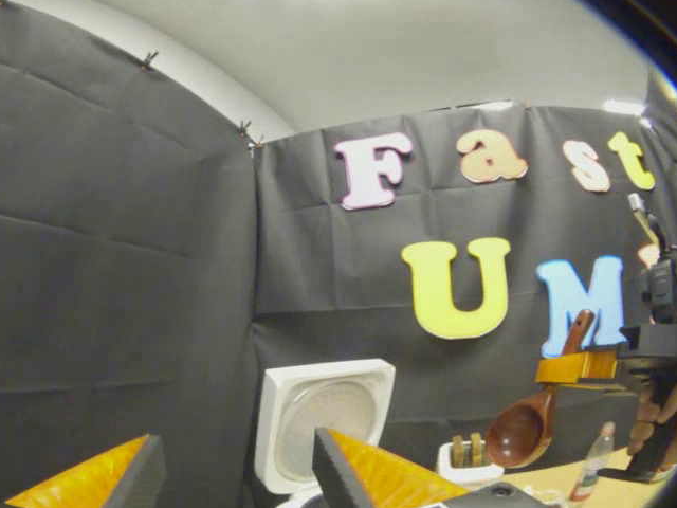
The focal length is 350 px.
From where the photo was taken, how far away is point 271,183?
4.812 feet

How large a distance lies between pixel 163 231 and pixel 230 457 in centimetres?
93.7

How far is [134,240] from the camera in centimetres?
79.5

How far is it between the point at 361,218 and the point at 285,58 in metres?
1.969

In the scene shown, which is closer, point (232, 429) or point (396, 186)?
point (232, 429)

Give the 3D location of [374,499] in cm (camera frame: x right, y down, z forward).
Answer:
(2.0, 8.6, 8.3)

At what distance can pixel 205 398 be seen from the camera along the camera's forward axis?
92.8 centimetres

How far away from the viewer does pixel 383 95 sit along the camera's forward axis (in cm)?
276.3

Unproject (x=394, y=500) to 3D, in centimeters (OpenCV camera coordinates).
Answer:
(2.7, 8.6, 8.2)

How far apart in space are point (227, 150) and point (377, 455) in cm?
144.8

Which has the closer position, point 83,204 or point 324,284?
point 83,204

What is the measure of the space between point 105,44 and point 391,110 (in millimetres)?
2673

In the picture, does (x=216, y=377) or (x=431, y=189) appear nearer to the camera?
(x=216, y=377)

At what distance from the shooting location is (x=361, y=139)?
1.410 metres

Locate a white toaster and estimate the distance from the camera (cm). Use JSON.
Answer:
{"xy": [468, 467], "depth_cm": 57.9}

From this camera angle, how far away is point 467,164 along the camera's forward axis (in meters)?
1.227

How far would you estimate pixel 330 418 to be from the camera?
54.4 centimetres

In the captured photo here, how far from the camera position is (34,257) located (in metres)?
0.494

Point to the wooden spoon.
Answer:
(520, 429)
